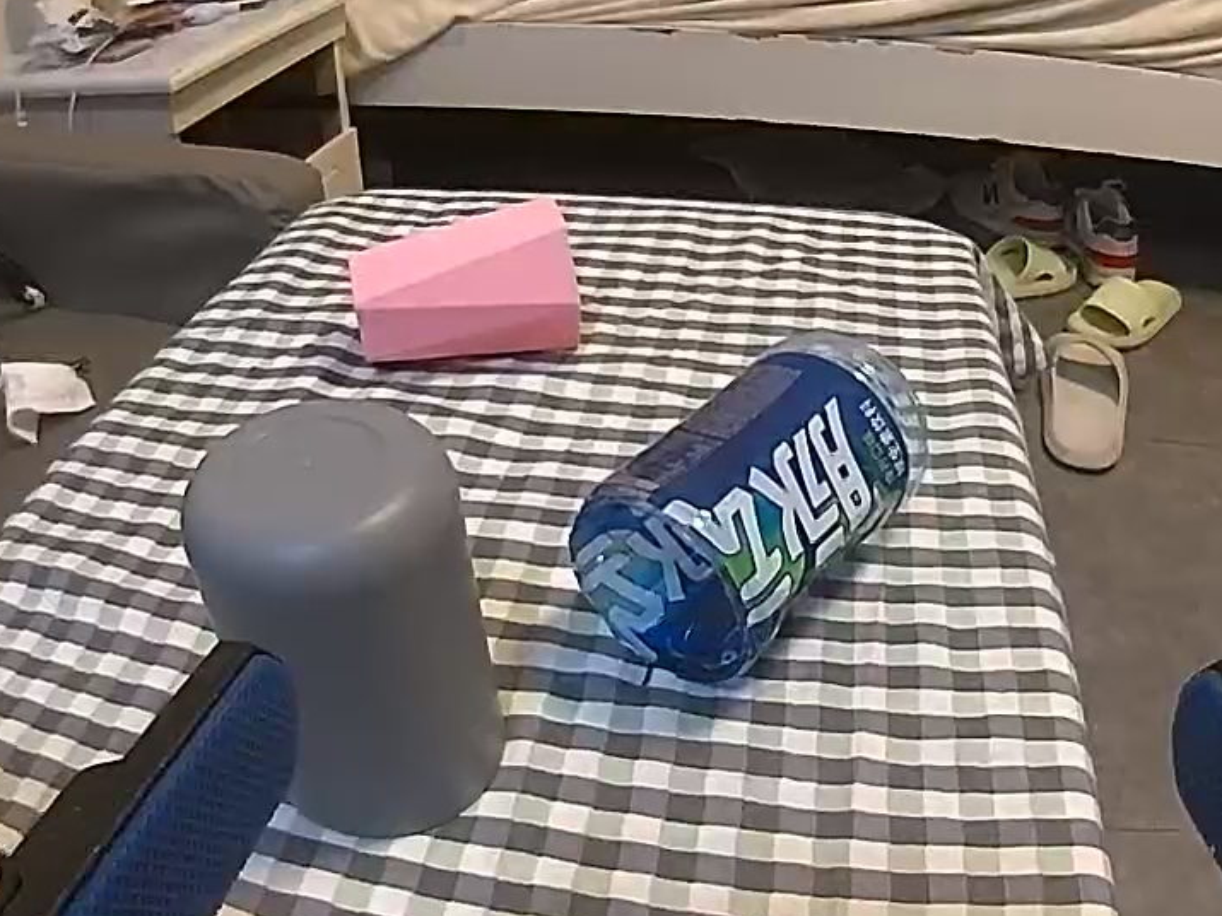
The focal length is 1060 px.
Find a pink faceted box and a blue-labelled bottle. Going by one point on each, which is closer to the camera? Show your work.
Pink faceted box: at (470, 287), depth ≈ 43.6 cm
Blue-labelled bottle: at (689, 549), depth ≈ 27.6 cm
Comparison: 27.6 < 43.6
Closer to the camera: blue-labelled bottle
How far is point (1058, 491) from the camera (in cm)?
121.7
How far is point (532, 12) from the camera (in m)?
1.506
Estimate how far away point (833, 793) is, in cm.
27.2
